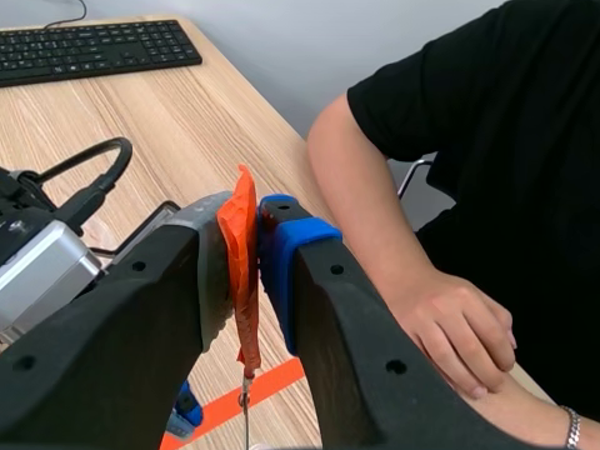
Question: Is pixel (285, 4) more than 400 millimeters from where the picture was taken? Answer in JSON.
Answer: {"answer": true}

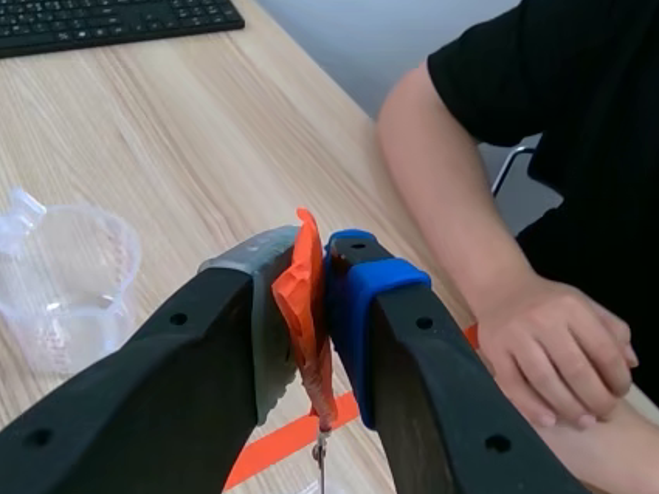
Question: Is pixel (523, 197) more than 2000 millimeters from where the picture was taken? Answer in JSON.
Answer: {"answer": false}

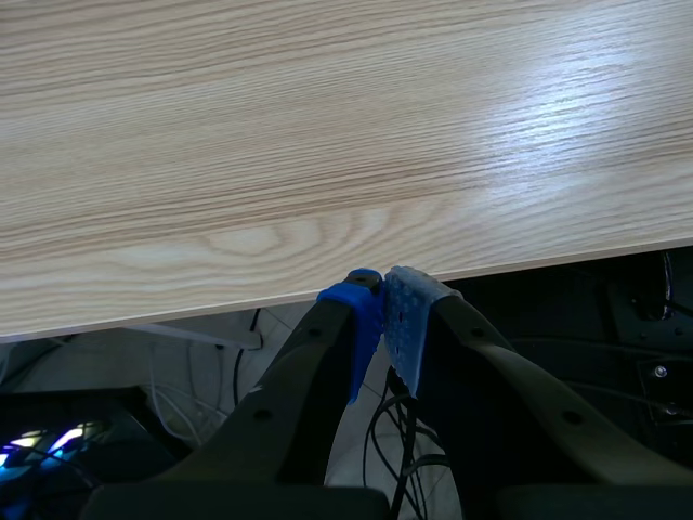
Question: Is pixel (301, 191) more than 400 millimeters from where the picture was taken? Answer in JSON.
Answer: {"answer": false}

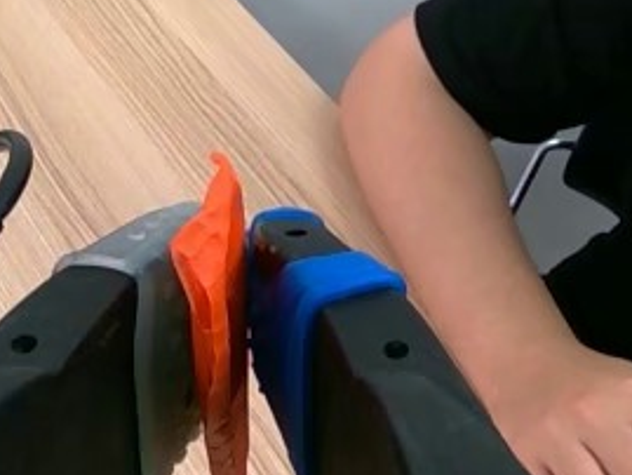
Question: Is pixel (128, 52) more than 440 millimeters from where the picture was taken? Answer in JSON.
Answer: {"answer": true}

